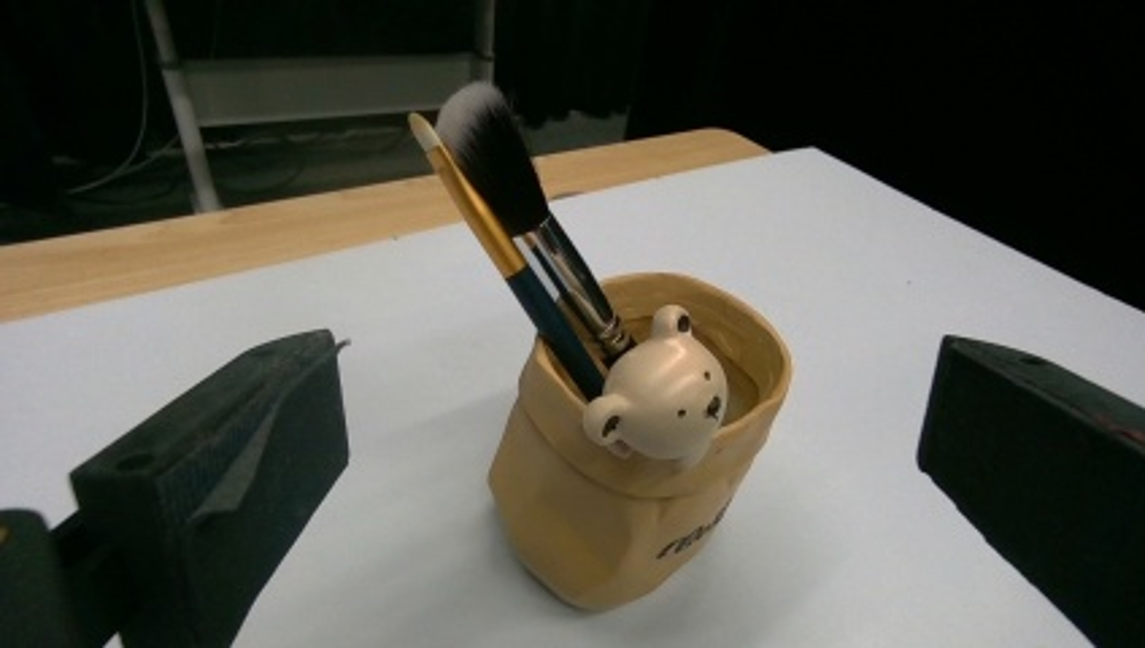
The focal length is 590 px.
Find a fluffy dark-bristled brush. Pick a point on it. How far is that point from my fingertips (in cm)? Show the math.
Where the fingertips would meet: at (623, 363), depth ≈ 11.4 cm
Fluffy dark-bristled brush: at (479, 128), depth ≈ 13.5 cm
Forward = object depth - fingertip depth = 13.5 - 11.4 = 2.1 cm
Right of the fingertips ≈ -3.1 cm
Down from the fingertips ≈ -5.3 cm
Straight-line distance = √(forward² + right² + down²) = √(2.1² + (-3.1)² + (-5.3)²) = 6.5 cm
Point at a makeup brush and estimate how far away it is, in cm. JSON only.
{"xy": [527, 287], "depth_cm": 14.9}
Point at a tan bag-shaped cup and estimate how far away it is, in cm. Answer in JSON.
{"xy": [608, 519], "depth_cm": 15.5}
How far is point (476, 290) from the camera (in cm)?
30.4
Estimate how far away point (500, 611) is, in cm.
18.0
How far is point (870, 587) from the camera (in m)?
0.20
